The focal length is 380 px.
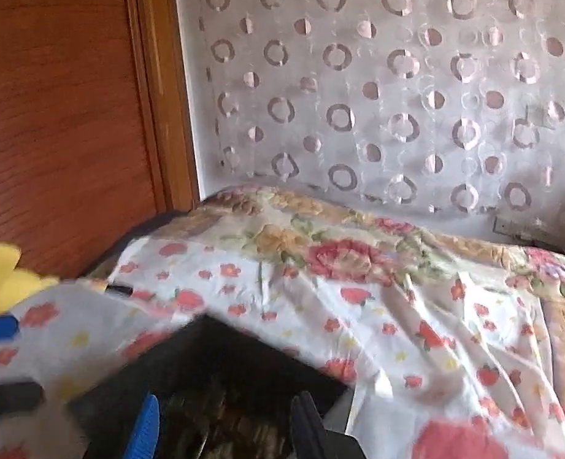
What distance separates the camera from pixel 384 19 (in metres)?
1.582

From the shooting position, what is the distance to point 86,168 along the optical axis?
97.3 centimetres

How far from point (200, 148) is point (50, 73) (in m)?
1.460

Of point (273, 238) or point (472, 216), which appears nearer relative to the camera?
point (273, 238)

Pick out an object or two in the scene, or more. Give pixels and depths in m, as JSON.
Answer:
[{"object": "beads", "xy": [227, 448], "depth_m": 0.200}, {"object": "box", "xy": [227, 380], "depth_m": 0.253}]

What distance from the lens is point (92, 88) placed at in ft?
3.118

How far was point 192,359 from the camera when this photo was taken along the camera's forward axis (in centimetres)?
26.2

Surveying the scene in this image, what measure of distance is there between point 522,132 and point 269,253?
55.47 inches

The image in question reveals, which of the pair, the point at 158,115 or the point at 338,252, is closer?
the point at 338,252

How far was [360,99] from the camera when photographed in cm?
180.1

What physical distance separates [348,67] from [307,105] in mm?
305

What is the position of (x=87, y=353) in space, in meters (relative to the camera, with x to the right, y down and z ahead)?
(-0.180, 0.110, 0.302)

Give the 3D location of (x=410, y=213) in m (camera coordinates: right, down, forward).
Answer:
(0.672, -0.103, 1.921)

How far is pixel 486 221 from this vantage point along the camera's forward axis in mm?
1753

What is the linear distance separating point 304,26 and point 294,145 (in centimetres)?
66.9

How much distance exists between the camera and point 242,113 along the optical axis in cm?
207.8

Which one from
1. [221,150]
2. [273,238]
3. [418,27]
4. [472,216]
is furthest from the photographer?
[221,150]

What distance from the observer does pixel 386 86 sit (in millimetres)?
1721
